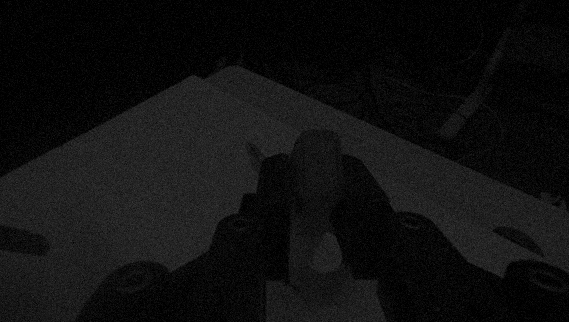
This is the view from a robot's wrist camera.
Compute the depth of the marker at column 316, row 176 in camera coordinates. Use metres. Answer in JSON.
{"value_m": 0.09}
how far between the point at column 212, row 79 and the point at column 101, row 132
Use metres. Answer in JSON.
{"value_m": 0.22}
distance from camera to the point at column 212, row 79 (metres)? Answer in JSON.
{"value_m": 0.58}
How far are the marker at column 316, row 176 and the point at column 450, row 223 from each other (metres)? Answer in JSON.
{"value_m": 0.29}
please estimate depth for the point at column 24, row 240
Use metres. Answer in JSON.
{"value_m": 0.24}
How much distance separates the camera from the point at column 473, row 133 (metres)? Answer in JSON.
{"value_m": 1.35}
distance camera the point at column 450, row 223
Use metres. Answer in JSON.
{"value_m": 0.31}
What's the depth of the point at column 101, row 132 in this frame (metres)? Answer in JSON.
{"value_m": 0.45}
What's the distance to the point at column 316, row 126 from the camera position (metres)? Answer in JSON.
{"value_m": 0.47}
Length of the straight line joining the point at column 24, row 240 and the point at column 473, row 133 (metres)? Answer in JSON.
{"value_m": 1.57}
